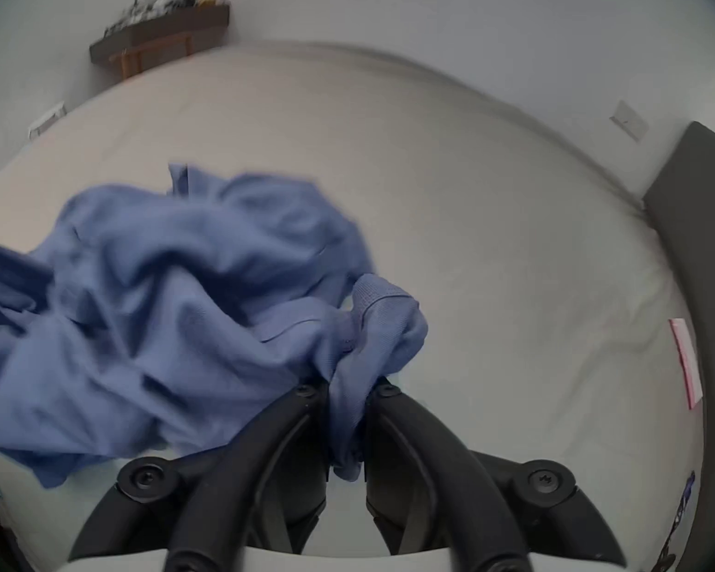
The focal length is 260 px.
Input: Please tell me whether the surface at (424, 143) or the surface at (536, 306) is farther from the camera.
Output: The surface at (424, 143)
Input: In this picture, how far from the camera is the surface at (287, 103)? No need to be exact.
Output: 15 inches
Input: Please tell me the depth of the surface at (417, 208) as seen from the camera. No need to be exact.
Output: 11 inches
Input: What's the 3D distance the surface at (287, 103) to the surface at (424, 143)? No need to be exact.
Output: 10 inches
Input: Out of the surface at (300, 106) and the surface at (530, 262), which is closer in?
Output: The surface at (530, 262)
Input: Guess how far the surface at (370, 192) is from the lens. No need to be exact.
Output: 11 inches
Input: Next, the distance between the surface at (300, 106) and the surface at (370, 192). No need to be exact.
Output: 11 inches
